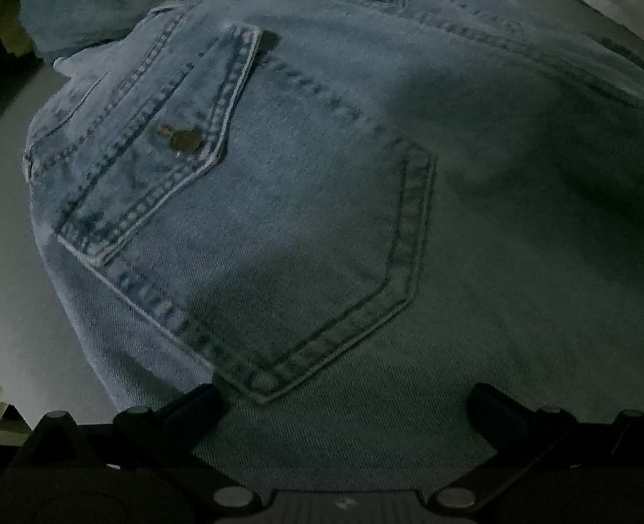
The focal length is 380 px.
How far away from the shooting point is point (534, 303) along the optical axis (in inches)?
5.70

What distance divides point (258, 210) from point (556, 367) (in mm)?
150

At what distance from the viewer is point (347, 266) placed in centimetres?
15.7

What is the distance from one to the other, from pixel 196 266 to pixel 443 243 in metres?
0.109

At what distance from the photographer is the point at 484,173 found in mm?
162

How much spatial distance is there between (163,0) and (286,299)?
1.088ft

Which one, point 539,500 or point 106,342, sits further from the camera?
point 106,342

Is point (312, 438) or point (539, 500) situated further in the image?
point (312, 438)

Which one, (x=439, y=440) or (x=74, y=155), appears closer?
(x=439, y=440)

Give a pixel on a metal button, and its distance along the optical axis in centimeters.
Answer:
[182, 144], 17.7 centimeters

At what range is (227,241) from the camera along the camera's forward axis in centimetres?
16.3

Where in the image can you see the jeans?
(521, 244)

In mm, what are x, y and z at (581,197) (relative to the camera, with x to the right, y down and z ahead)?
(128, -35, 152)

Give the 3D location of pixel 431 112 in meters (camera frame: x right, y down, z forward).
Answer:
(0.053, -0.075, 0.171)

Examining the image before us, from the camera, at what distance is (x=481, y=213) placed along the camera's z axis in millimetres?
160

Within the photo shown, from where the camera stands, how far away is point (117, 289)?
0.158 meters

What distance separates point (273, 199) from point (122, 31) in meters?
0.289

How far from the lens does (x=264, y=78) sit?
0.184 meters

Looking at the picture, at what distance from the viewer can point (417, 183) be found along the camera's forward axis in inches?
6.53
